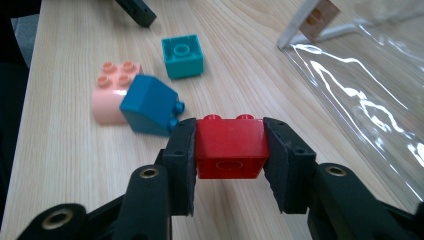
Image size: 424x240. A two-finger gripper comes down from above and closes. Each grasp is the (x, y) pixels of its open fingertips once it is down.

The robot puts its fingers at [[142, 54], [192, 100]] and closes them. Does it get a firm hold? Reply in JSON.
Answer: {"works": false, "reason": "slips"}

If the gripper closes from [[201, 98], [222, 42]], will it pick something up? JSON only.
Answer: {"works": false, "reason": "slips"}

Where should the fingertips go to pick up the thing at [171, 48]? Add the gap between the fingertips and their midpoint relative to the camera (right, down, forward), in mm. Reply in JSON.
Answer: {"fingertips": [[154, 68], [213, 59]], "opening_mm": 54, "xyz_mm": [-25, -51, 197]}

